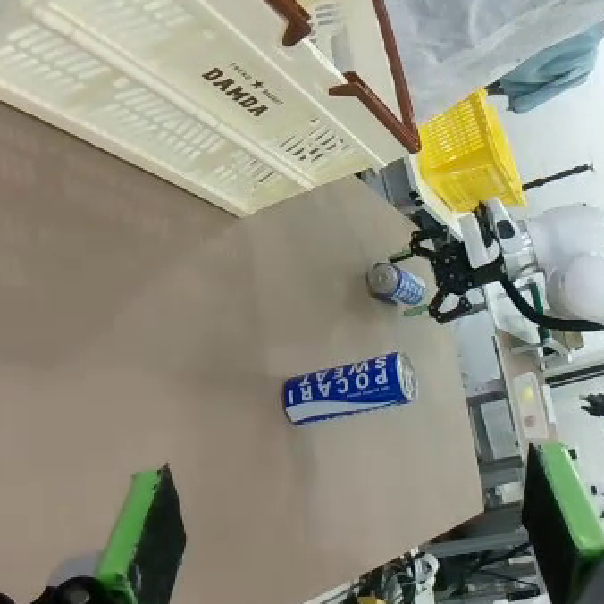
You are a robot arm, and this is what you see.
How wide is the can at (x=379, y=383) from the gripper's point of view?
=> 4.8 cm
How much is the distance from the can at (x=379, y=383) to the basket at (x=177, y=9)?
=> 38.7 cm
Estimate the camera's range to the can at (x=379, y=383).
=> 61.4 cm
